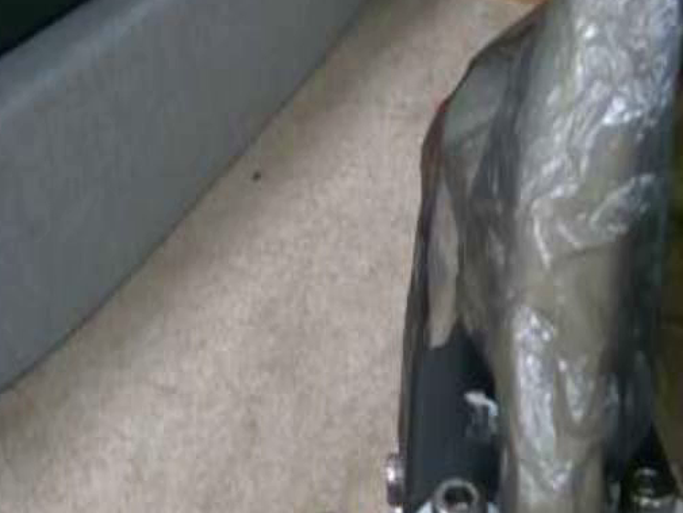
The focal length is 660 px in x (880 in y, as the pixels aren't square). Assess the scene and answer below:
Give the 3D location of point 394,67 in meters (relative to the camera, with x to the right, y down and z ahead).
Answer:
(0.069, -0.179, 0.857)

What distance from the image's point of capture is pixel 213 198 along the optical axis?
72.9 centimetres

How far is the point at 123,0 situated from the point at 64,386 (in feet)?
0.82

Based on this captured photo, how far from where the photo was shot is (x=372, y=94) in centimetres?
82.3

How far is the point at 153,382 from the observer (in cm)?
58.5

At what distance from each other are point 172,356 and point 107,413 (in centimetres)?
6.4

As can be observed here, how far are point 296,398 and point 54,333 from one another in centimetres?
22.6

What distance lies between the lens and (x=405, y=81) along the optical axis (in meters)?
0.83

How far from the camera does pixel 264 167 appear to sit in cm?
75.5

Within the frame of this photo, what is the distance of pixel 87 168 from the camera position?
586 mm

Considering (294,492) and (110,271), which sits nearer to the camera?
(294,492)

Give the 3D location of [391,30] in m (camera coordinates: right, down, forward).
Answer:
(0.070, -0.226, 0.907)

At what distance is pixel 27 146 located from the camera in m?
0.53

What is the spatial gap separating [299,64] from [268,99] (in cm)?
6.2

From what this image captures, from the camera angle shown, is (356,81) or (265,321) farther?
(356,81)

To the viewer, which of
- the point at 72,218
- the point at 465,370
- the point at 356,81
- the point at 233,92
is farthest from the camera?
the point at 356,81

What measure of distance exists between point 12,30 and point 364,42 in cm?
46.7

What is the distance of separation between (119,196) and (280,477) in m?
0.25

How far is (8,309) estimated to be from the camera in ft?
1.86

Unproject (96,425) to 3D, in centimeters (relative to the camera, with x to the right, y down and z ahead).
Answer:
(-20.1, 10.6, 56.2)

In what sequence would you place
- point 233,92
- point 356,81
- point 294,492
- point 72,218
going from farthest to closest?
point 356,81 > point 233,92 > point 72,218 > point 294,492

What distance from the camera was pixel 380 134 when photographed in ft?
2.53

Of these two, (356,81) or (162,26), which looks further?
(356,81)
